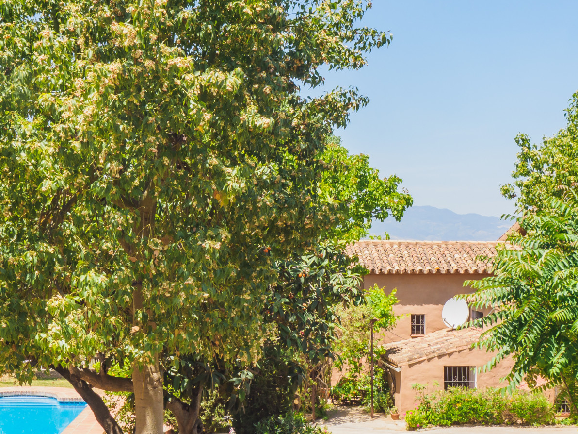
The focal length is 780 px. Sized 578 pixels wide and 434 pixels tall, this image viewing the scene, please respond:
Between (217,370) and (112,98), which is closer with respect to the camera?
(112,98)

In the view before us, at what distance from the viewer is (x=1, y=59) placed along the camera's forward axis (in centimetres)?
1137

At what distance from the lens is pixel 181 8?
10.7 m

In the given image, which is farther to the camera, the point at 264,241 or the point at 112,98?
the point at 264,241

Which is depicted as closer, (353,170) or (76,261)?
(76,261)

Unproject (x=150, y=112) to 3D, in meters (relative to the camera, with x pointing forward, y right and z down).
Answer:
(10.01, -1.80, -1.36)

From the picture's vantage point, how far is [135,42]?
961cm

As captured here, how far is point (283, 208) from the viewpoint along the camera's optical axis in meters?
11.4

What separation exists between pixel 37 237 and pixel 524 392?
21963mm

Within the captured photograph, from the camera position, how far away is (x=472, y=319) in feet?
111

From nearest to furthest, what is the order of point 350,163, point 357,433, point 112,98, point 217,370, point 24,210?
point 112,98, point 24,210, point 217,370, point 357,433, point 350,163

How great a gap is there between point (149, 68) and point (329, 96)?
5550 mm

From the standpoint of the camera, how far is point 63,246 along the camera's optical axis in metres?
11.1

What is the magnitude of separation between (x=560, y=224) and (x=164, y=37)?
25.2ft

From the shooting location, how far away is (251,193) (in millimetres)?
10663

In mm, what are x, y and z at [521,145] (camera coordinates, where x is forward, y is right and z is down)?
(26695, 7672, -2401)

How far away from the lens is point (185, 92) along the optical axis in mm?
10028

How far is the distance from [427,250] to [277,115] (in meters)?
26.2

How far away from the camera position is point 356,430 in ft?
88.4

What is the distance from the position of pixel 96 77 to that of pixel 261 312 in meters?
4.88

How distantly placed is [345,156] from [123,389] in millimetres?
20208

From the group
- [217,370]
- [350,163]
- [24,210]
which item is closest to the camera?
[24,210]

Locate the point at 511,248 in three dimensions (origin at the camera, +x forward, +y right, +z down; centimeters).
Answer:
(1547, 421, 57)
